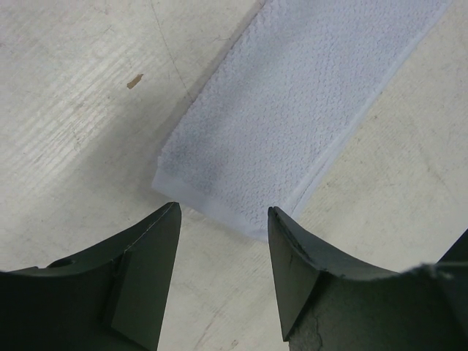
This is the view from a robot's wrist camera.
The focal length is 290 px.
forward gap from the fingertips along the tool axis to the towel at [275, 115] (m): 0.087
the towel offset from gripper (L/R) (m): right: 0.035
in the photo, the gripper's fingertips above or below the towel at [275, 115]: below
